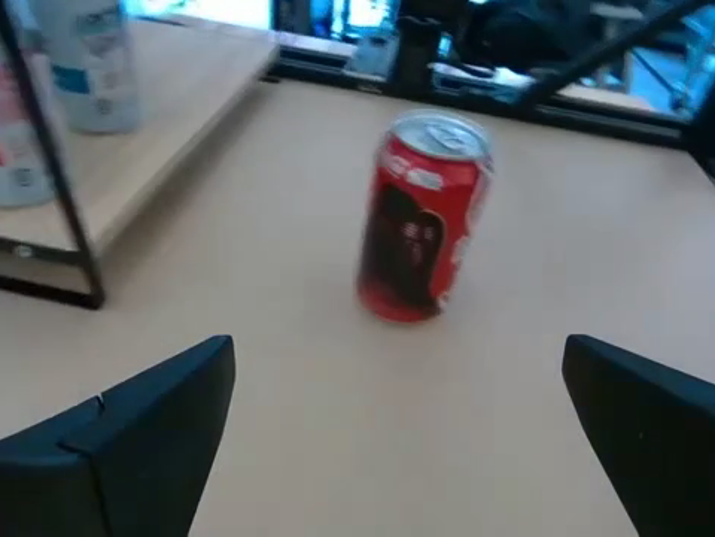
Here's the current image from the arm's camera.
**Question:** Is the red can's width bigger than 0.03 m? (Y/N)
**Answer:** Y

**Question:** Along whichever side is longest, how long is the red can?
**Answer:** The longest measurement of the red can is around 0.134 m.

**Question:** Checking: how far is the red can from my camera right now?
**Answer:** From the lens, the red can is about 0.259 m away.

